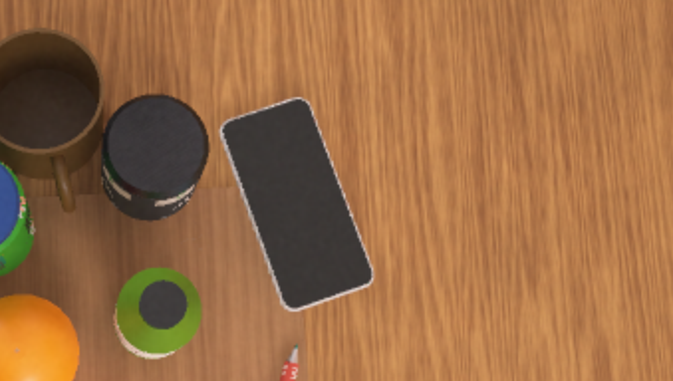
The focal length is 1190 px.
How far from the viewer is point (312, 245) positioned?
0.916m

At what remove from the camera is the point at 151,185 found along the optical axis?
797 mm

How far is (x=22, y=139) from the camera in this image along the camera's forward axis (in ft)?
2.918

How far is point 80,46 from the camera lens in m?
0.814

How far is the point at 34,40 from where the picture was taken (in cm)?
82.7

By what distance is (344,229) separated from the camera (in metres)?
0.923

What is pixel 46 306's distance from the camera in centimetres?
82.0

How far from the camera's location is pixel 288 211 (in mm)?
917
